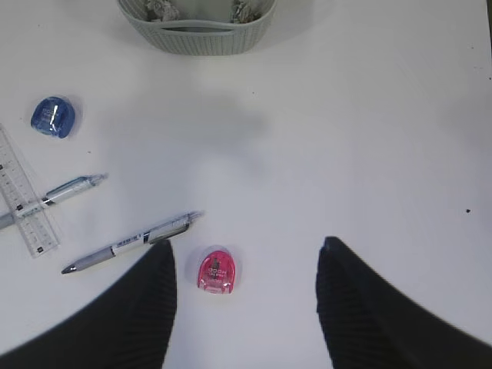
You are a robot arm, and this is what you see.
Query: If the arm picks up the blue-grey pen @ <178, 226> and sets it down on the blue pencil sharpener @ <54, 117>, is its sideways motion in the image leftward?
Result: yes
Query: Which vertical edge of the frame is not the closest one to the blue pencil sharpener @ <54, 117>, left or right?
Result: right
Query: In OpenGL-style texture coordinates with v = 0 at the bottom of the image, which has the smaller v, the blue pencil sharpener @ <54, 117> or the pink pencil sharpener @ <217, 268>?
Result: the pink pencil sharpener
